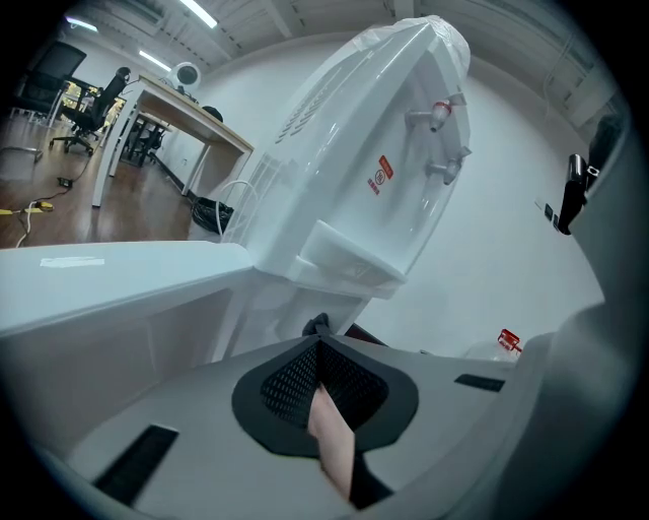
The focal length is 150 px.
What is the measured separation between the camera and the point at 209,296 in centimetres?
9.7

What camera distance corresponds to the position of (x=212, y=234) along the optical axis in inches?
20.03

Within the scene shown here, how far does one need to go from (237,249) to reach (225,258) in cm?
2.6

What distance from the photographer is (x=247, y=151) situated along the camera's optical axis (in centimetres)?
96.4

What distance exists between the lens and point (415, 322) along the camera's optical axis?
0.687m

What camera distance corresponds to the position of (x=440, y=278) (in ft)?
2.146

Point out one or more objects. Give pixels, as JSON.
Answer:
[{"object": "pale pinkish strip", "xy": [333, 446]}]

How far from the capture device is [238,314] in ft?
0.470

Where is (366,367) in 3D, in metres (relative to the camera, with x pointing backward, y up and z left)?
(-0.063, -0.052, -0.021)

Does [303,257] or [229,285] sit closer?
[229,285]

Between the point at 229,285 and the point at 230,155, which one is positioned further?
the point at 230,155

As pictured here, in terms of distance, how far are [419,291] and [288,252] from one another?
78.7 cm

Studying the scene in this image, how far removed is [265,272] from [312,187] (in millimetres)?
79

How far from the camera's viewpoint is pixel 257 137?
40.28 inches

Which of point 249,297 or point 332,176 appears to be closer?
point 332,176

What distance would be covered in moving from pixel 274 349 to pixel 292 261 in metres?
0.071

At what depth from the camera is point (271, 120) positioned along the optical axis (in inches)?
38.96

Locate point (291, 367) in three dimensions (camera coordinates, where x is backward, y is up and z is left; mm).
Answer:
(-69, -57, 16)
